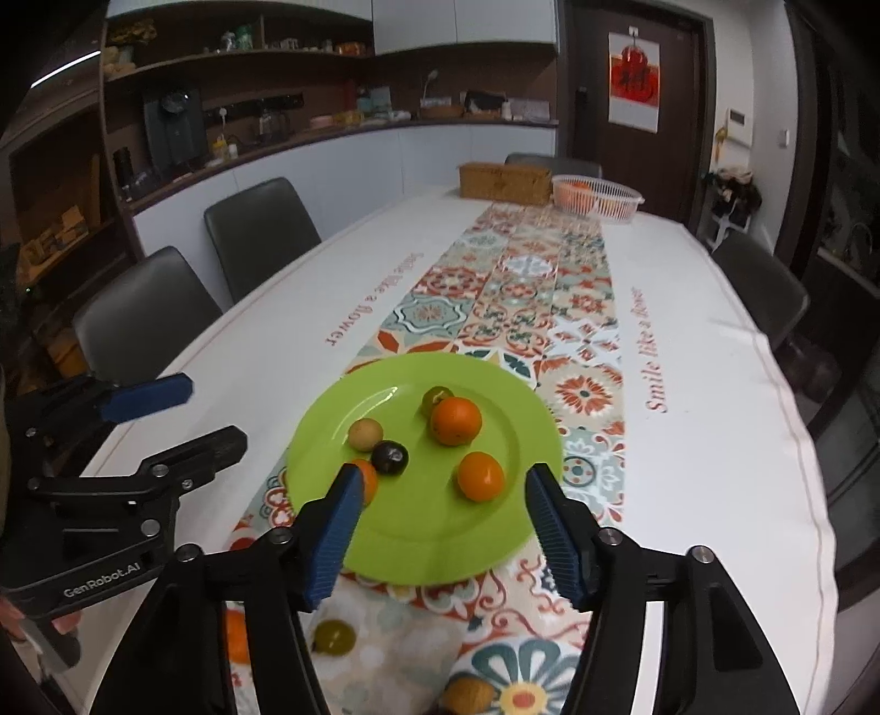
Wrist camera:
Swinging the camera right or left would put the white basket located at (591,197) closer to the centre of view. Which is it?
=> right
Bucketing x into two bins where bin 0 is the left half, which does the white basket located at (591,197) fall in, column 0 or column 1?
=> column 1
